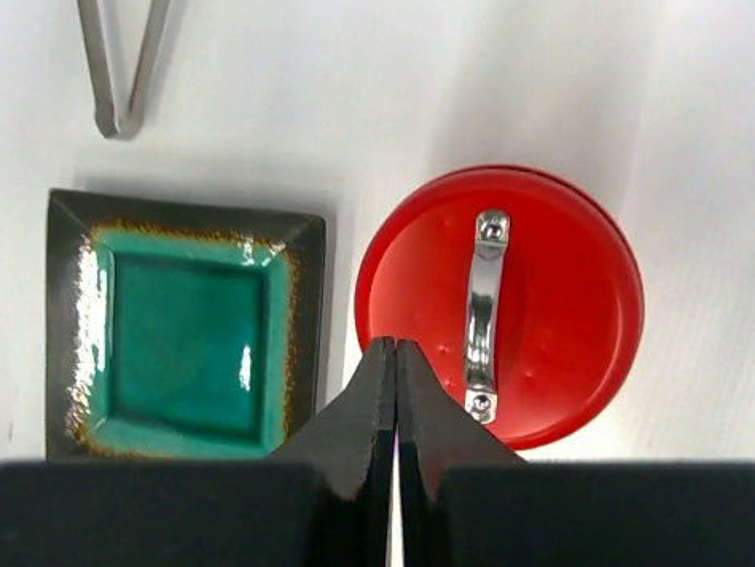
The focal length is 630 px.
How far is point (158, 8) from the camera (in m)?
0.420
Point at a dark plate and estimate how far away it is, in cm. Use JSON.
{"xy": [185, 306], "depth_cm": 42.8}
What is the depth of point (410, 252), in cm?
22.7
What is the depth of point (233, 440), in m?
0.429
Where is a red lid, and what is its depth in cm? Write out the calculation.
Position in the image: (572, 298)
Edges: (390, 216), (626, 372)
Size in pixels = sqrt((626 - 390)**2 + (372 - 216)**2) = 283 px
True size ~ 10.0 cm
Depth = focal length * true size / size in pixels = 630 * 10.0 / 283 = 22.3 cm
